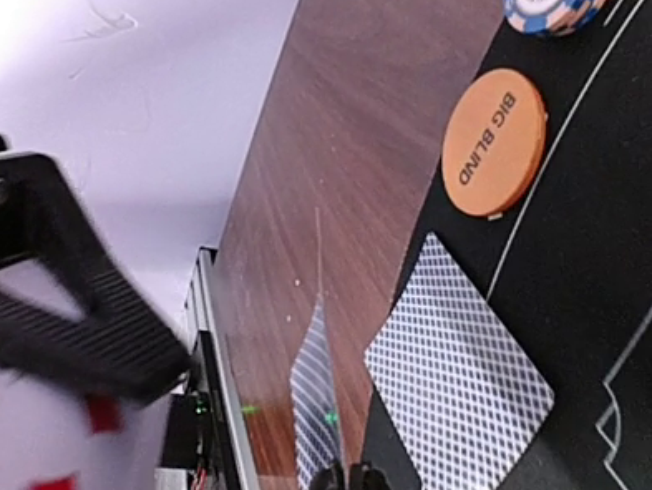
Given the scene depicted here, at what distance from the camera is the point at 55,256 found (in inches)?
4.41

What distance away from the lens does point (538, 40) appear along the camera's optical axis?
6.33 inches

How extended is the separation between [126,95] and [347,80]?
0.277 meters

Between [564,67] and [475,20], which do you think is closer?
[564,67]

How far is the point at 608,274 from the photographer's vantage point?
12.7 cm

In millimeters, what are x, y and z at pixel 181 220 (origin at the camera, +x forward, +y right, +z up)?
(580, -152, 25)

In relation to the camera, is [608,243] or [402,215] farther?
[402,215]

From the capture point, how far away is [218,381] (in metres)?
0.445

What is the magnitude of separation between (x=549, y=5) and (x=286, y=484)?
0.267 meters

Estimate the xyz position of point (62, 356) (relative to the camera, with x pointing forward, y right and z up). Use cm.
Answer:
(8.2, -4.2, -1.8)

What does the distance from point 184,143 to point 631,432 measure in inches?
19.15

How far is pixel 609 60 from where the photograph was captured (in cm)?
13.3

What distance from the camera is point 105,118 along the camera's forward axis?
0.501 meters

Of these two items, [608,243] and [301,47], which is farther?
[301,47]

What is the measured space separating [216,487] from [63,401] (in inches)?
13.27

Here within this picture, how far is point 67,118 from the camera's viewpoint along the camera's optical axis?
493 millimetres

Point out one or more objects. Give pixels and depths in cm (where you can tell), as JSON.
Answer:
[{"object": "single card", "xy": [316, 402]}, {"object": "orange BIG BLIND disc", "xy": [496, 142], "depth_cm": 16.9}]

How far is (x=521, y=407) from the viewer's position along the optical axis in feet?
0.473
